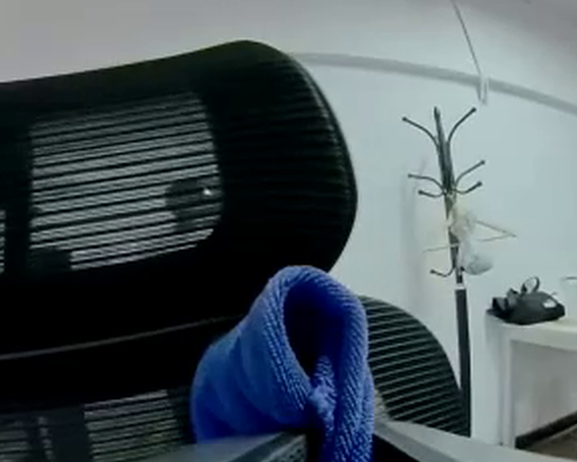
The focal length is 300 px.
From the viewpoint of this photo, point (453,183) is 44.4 inches away.
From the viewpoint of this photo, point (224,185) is 4.7 inches away.
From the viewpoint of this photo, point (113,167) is 4.8 inches away.
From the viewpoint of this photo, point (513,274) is 50.9 inches away.
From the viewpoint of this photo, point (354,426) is 3.1 inches away.
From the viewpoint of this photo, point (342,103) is 56.8 inches away.
